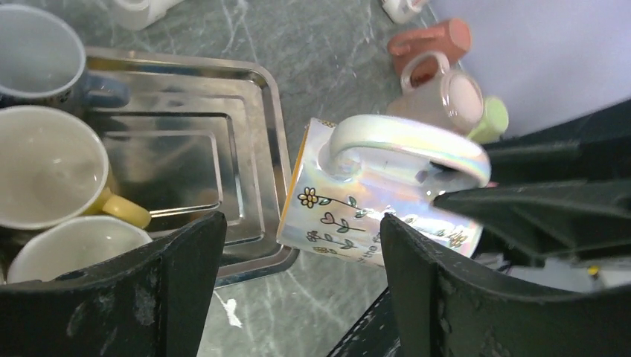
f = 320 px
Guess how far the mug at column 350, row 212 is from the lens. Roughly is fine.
About 18 cm.
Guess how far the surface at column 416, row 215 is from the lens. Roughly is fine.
About 18 cm.
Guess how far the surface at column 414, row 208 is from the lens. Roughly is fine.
About 18 cm.
